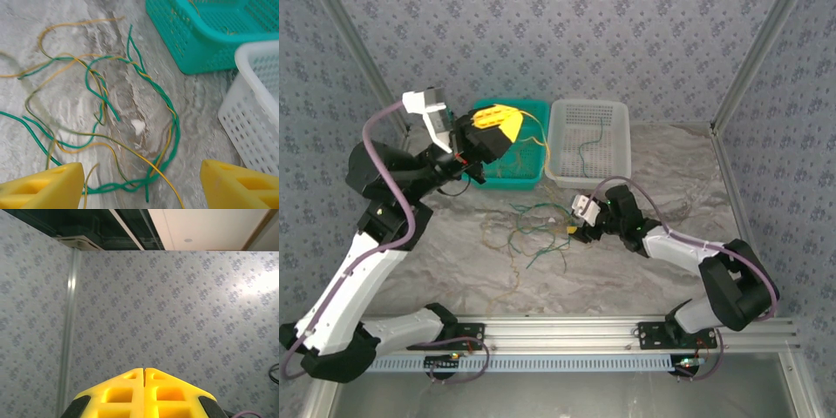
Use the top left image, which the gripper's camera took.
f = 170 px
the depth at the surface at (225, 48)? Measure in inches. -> Approx. 8.2 inches
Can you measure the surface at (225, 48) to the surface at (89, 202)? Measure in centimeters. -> Approx. 23.2 centimeters
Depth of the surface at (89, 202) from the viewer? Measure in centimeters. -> Approx. 16.8 centimeters
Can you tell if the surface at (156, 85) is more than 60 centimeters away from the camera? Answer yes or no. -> No
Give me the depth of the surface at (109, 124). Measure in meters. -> Approx. 0.216 meters
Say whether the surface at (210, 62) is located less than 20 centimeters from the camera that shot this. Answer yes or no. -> No
